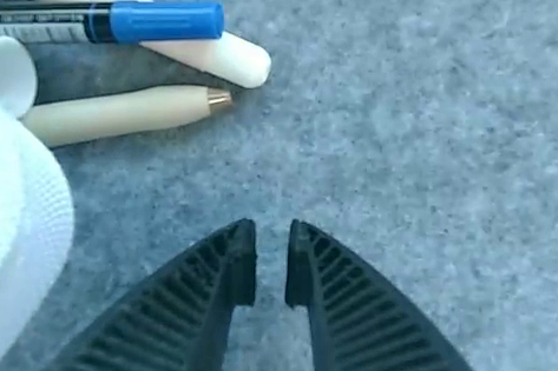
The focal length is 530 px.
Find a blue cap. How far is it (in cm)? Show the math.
Pixel: (138, 21)
Endpoints: (110, 22), (223, 22)
Apparent size = 223 - 110 = 113 px
Physical size: about 2.6 cm
Depth = focal length * physical size / apparent size = 530 * 2.6 / 113 = 12.2 cm
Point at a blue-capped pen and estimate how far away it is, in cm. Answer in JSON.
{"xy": [31, 21], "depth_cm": 12.6}
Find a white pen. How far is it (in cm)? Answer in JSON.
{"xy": [70, 121], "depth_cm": 13.3}
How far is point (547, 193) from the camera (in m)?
0.14
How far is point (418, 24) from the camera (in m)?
0.14
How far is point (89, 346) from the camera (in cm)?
8.4
